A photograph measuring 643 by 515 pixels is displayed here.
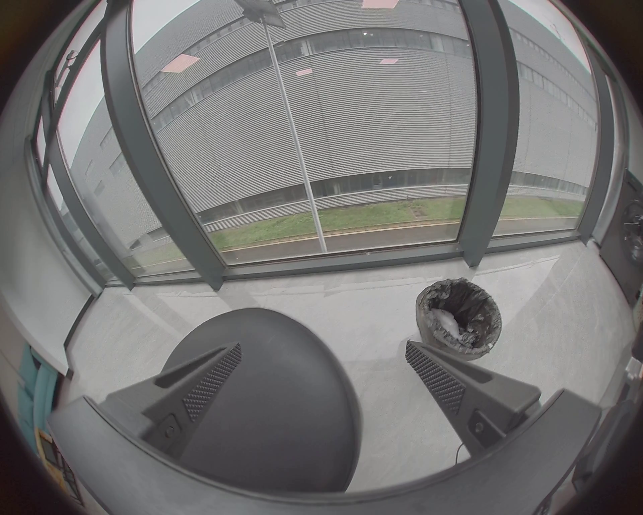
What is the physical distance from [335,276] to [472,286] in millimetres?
597

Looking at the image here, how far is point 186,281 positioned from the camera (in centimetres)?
107.5

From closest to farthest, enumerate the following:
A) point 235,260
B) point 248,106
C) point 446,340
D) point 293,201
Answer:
point 446,340 < point 248,106 < point 293,201 < point 235,260

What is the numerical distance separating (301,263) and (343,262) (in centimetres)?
22.7

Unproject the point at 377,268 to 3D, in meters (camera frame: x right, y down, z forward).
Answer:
(0.277, 0.052, 0.852)

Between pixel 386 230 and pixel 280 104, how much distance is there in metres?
0.71

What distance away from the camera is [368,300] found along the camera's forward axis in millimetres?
730

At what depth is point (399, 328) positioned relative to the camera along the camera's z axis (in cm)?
60.5

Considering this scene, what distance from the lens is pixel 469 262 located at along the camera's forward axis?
712mm

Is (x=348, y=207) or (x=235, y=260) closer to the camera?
(x=348, y=207)

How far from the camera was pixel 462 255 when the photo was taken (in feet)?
2.51

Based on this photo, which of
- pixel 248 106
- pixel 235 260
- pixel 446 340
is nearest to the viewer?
pixel 446 340

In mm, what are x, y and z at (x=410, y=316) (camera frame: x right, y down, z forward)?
(352, 233, 632)

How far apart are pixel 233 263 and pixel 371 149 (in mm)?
984

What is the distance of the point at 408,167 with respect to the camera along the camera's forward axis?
1.996 feet

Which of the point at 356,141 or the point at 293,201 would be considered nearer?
the point at 356,141

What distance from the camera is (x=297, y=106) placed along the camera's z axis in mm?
486

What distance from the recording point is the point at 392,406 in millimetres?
415

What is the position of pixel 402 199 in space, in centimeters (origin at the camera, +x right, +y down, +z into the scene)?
(35.1, -26.1, 70.7)

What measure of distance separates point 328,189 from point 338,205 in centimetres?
8.6

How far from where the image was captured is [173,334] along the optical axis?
0.76 m

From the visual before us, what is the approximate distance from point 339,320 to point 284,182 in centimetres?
61.8

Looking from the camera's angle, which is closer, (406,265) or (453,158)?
(453,158)
